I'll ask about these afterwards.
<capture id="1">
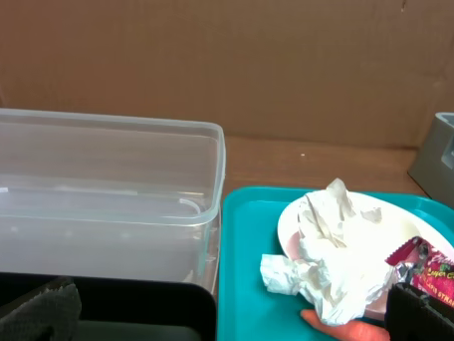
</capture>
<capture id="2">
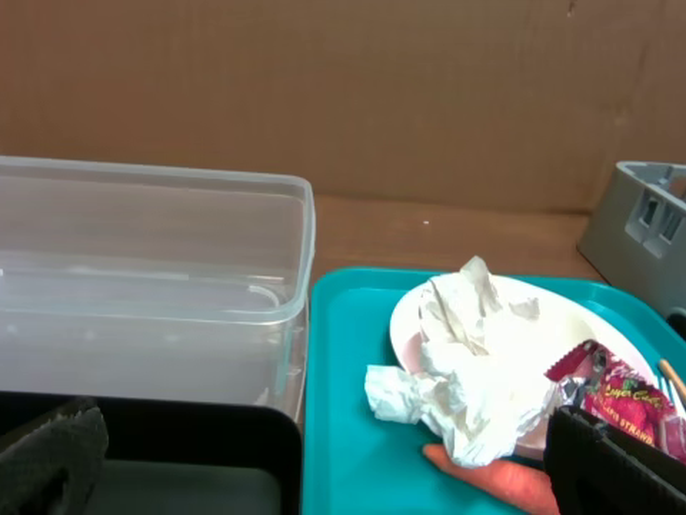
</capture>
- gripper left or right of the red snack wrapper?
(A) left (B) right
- A
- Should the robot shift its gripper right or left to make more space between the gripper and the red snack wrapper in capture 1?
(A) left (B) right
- A
